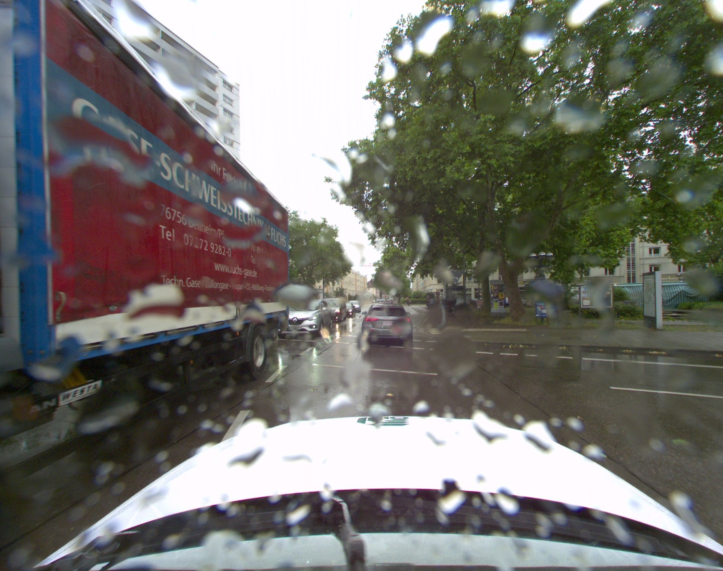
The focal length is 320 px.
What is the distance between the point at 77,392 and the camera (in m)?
2.38

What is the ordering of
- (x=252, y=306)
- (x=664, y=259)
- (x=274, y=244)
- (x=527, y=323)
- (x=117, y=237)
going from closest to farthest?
(x=117, y=237)
(x=252, y=306)
(x=274, y=244)
(x=527, y=323)
(x=664, y=259)

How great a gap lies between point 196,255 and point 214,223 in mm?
671

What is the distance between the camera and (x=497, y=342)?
11.1 metres

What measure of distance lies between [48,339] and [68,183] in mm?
1115

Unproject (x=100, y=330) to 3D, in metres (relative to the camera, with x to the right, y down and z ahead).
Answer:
(-2.07, 0.36, 2.63)

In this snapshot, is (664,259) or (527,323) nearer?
(527,323)

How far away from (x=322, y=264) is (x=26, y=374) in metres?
54.9

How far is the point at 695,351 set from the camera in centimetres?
842

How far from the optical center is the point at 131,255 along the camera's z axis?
297 centimetres

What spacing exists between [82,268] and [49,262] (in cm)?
18

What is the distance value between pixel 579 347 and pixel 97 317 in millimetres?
11769

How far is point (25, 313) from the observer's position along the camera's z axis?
2284 millimetres

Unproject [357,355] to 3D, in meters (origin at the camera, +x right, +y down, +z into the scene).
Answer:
(-0.10, 2.17, 9.76)

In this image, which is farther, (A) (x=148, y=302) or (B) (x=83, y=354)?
(A) (x=148, y=302)

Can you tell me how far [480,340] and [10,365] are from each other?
11.6 meters

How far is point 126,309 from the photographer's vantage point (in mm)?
2897

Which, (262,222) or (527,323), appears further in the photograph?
(527,323)

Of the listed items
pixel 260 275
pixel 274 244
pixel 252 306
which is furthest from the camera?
pixel 274 244

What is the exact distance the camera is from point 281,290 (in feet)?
25.3

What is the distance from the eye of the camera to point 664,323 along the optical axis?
14.6 meters

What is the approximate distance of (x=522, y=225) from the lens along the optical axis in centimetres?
2700

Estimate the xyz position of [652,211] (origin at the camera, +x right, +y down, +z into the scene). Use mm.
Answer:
(16229, -4083, 16840)
